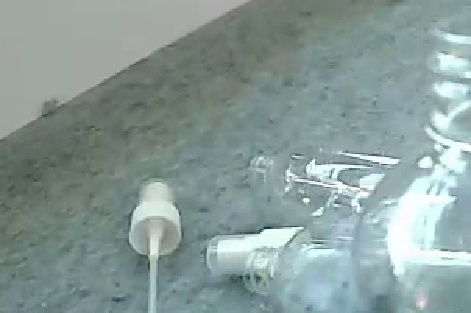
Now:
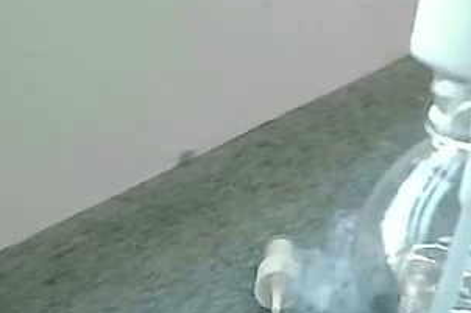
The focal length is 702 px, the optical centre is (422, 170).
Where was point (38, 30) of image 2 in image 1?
out of view
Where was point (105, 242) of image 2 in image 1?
out of view
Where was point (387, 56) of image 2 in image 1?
out of view
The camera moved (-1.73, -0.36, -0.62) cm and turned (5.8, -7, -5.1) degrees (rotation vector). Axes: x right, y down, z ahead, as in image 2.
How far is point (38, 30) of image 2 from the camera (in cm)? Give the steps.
In image 1: out of view, so can't triangulate
Depth by eye ≈ 42.2 cm
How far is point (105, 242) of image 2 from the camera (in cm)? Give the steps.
In image 1: out of view, so can't triangulate
Depth by eye ≈ 42.8 cm
